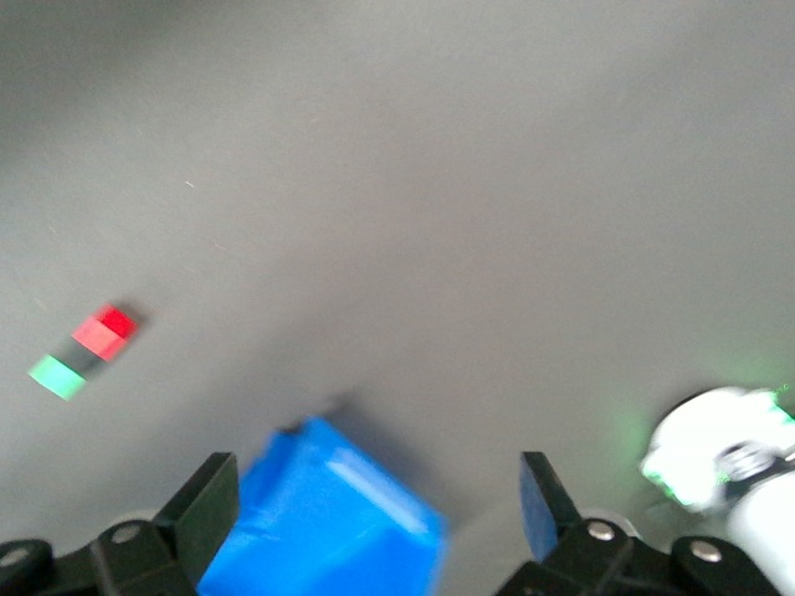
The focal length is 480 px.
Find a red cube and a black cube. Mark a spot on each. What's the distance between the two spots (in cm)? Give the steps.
Red cube: pixel (106, 330), depth: about 50.3 cm
Black cube: pixel (82, 358), depth: about 54.2 cm
Difference in the image plane: about 6.2 cm
Depth difference = 54.2 - 50.3 = 3.9 cm
Straight-line distance = sqrt(difference in the image plane^2 + depth difference^2) = sqrt(6.2^2 + 3.9^2) = 7.3 cm
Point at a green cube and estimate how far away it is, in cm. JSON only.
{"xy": [57, 376], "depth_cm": 54.7}
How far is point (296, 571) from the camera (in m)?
0.698
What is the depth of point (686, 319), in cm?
62.5
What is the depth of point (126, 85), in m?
0.441
